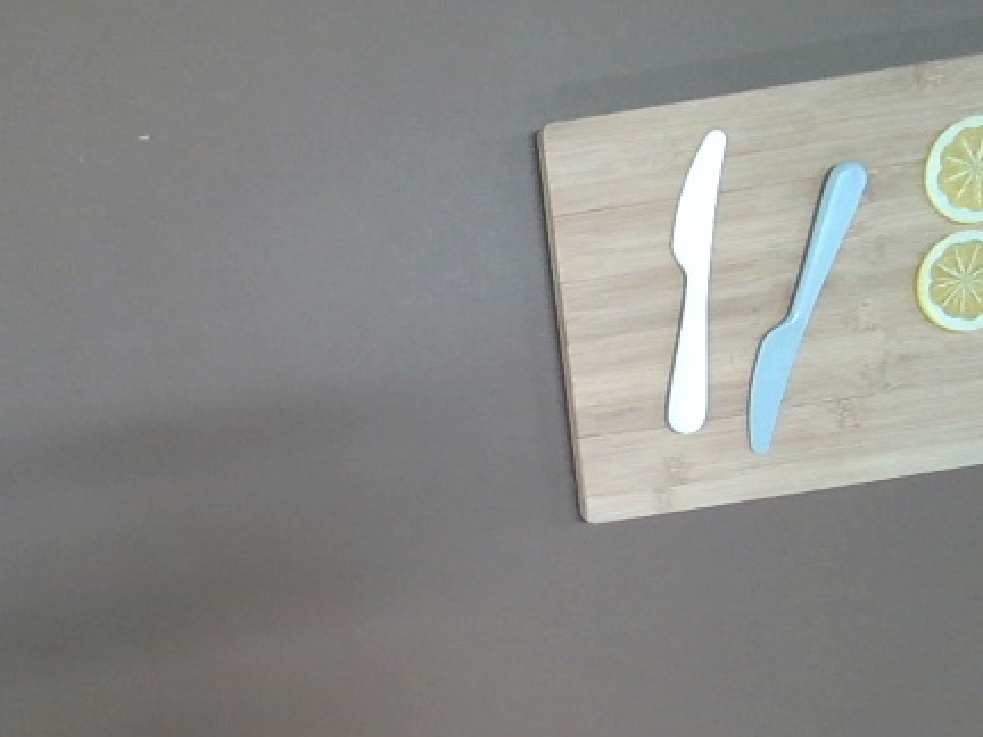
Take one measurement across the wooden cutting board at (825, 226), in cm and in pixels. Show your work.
Physical span ~ 23.8 cm
Edge pixels: (803, 85), (865, 481)
Span in the image = sqrt((865 - 803)**2 + (481 - 85)**2) = 401 px
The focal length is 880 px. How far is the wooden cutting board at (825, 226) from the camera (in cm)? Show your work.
Distance = focal length * physical span / span in the image = 880 * 23.8 / 401 = 52.2 cm
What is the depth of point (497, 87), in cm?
50.7
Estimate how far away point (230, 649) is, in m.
0.568
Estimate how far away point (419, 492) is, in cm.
55.0
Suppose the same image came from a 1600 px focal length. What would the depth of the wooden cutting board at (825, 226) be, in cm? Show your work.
Distance = focal length * physical span / span in the image = 1600 * 23.8 / 401 = 95.0 cm
